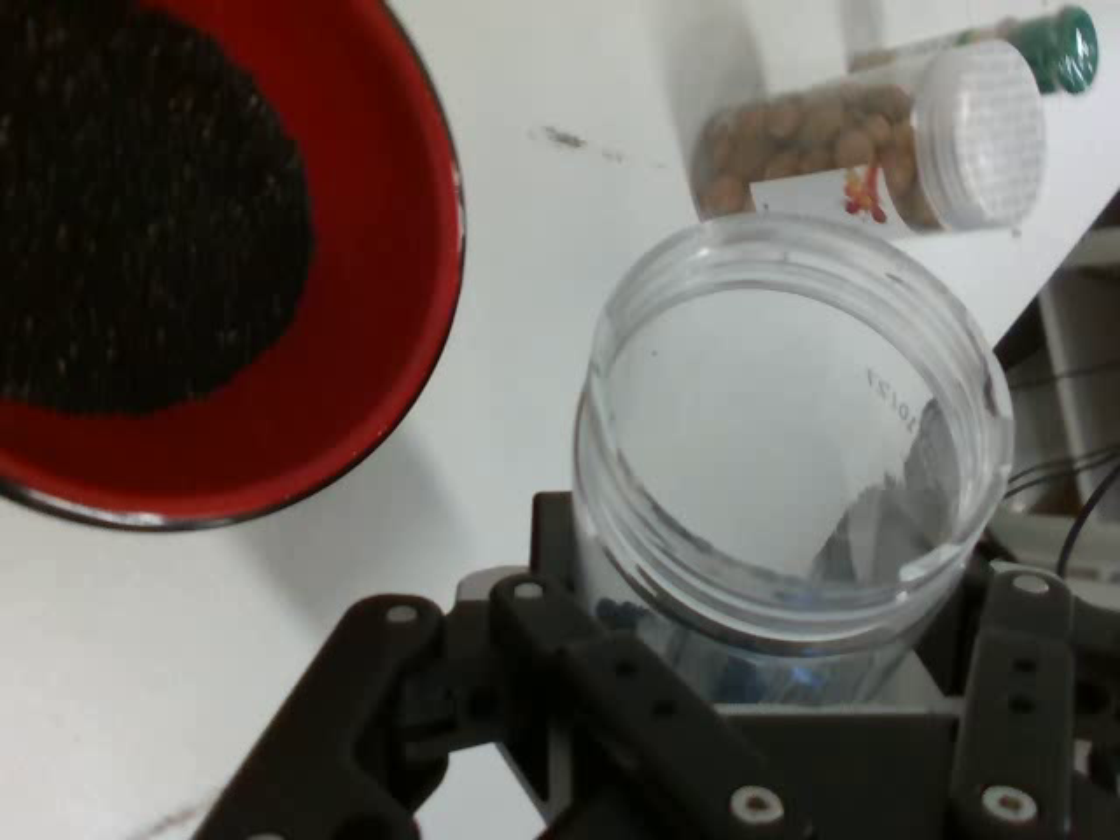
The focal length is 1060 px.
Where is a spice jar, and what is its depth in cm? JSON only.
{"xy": [903, 147], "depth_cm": 36.9}
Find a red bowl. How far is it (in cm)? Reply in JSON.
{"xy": [238, 454], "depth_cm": 27.1}
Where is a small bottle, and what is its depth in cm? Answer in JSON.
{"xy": [1059, 48], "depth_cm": 43.9}
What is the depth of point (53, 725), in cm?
29.1
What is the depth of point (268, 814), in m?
0.10
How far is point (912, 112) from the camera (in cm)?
36.7
